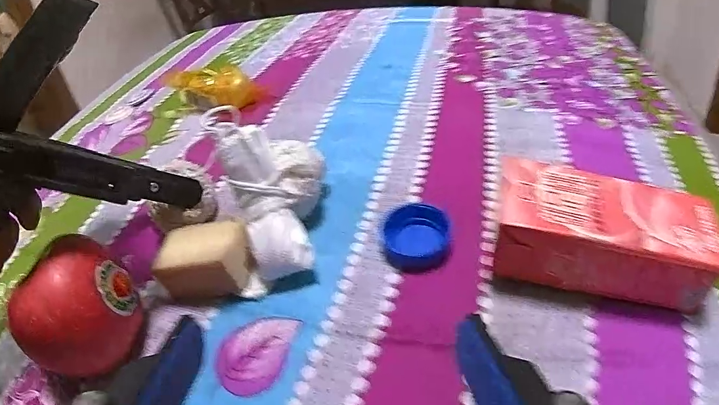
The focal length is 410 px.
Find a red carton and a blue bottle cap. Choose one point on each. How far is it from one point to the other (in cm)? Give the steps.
Red carton: pixel (611, 235), depth ≈ 15.0 cm
Blue bottle cap: pixel (415, 237), depth ≈ 22.2 cm
Offset across the image ≈ 7.9 cm
Depth offset = 22.2 - 15.0 = 7.2 cm
Total distance = √(offset across the image² + depth offset²) = √(7.9² + 7.2²) = 10.7 cm
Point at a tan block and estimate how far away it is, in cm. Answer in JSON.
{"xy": [204, 258], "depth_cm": 19.7}
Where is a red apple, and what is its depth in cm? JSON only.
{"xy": [76, 306], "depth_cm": 15.8}
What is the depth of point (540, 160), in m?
0.251
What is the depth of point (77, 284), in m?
0.162
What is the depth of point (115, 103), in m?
0.496
